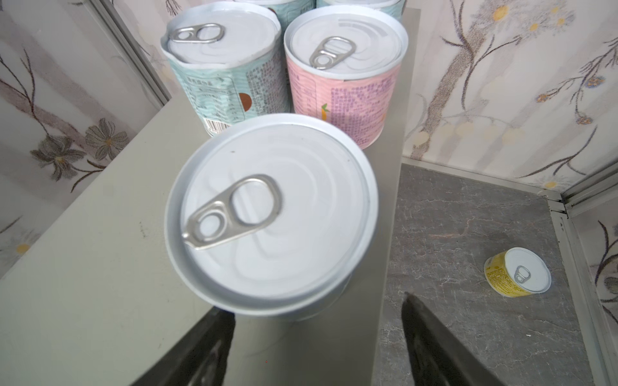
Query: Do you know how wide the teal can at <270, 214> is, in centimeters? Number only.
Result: 7.5
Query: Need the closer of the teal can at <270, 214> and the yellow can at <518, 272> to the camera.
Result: teal can
